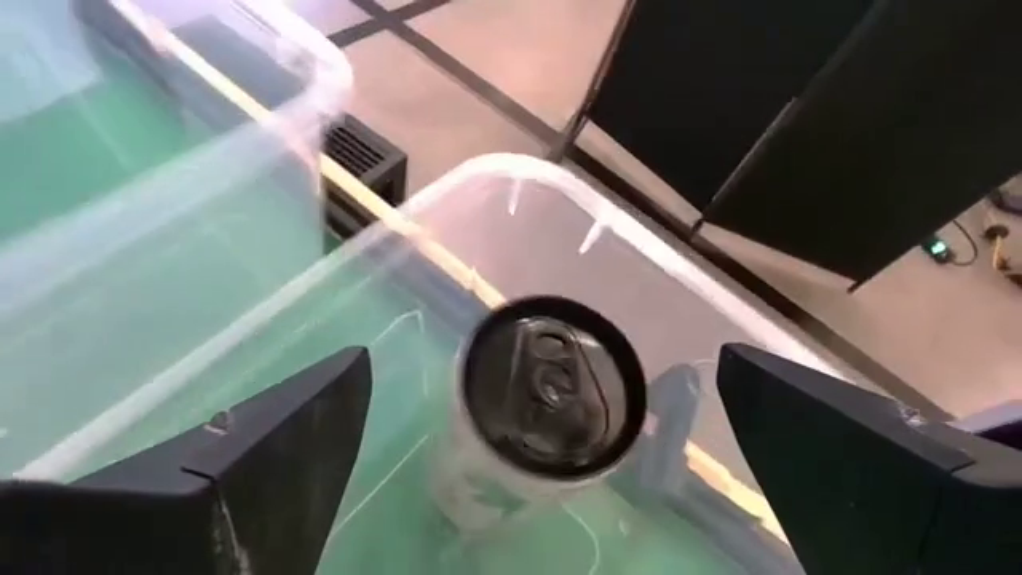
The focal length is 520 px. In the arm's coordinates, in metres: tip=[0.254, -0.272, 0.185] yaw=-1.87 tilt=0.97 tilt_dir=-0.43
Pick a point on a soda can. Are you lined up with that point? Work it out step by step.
Soda can: pixel (548, 406)
Spot straight below the gripper: (520, 440)
Offset right in the picture ≈ 0.008 m
Offset up in the picture ≈ 0.011 m
Picture right, in the arm's axes = (cos(yaw), sin(yaw)) = (cos(-1.87), sin(-1.87)) = (-0.295, -0.956)
Picture up, in the arm's axes = (-sin(yaw), cos(yaw)) = (0.956, -0.295)
Move = offset right * picture right + offset up * picture up = 0.008 * (-0.295, -0.956) + 0.011 * (0.956, -0.295) = (0.008, -0.011) m
New position = tip + move = (0.254, -0.272) + (0.008, -0.011) = (0.262, -0.283) m
Distance to move = sqrt(0.008^2 + (-0.011)^2) = 0.014 m
Lined up (within 0.02 m)? 0.014 < 0.02, so yes
